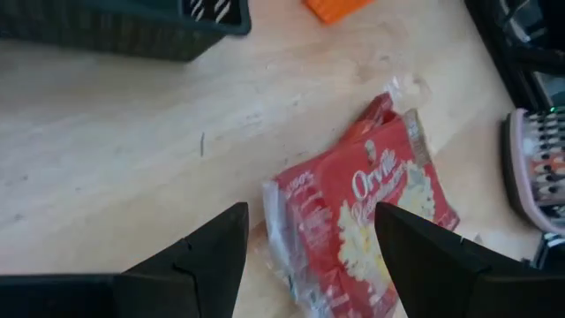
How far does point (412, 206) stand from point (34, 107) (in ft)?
0.717

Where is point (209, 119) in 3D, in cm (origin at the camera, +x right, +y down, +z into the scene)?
(-4.4, -2.5, 16.7)

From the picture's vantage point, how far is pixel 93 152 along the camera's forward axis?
0.133m

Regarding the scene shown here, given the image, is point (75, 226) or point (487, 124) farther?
point (487, 124)

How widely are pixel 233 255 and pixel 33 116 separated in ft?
0.373

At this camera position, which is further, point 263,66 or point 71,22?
point 263,66

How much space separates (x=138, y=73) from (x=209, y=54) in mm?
45

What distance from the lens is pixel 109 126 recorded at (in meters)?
0.139

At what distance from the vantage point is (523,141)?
0.340m

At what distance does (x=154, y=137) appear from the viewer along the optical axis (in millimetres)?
149

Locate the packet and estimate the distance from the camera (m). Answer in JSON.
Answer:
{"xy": [362, 220], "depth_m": 0.167}

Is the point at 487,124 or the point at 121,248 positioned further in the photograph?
the point at 487,124

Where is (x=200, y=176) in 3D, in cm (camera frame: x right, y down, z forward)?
(-4.6, 0.8, 15.7)

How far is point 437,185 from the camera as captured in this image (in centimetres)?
21.6

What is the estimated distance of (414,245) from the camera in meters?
0.080

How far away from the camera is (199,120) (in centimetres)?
16.4

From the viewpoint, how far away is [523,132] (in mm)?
346

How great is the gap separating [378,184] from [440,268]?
11.4 cm
